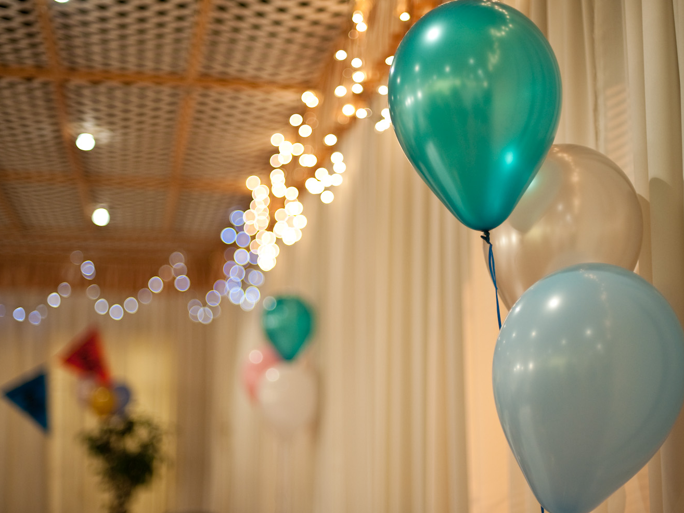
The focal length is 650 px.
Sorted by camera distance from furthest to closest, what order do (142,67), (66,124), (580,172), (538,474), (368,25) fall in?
(66,124) → (142,67) → (368,25) → (580,172) → (538,474)

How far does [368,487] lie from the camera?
10.5ft

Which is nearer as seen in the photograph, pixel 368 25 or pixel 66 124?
pixel 368 25

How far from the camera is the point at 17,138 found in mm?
4647

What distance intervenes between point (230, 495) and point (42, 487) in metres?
2.47

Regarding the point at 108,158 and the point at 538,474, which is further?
the point at 108,158

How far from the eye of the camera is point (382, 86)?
2.99m

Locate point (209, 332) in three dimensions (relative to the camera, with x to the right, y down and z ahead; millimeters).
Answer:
(-1734, 996, 8679)

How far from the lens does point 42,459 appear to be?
8.05 m

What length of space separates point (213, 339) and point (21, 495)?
2.83m

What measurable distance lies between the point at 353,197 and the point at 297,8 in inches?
43.6

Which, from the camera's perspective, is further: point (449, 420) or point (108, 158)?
point (108, 158)

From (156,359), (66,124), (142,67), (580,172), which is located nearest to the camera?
(580,172)

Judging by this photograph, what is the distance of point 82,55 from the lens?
3.63 m

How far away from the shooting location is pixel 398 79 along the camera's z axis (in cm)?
139

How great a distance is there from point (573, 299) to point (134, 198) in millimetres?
5543

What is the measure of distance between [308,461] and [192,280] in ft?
14.8

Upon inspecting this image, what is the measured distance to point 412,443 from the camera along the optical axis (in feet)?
9.06

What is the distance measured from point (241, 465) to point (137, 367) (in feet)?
7.92

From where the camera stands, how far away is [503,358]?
44.4 inches

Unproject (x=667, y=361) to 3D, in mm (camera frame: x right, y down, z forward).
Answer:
(523, 169, 1032)

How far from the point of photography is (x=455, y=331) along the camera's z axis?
2.33 meters

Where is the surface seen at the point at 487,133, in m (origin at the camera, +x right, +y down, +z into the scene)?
(0.27, -0.23, 1.23)
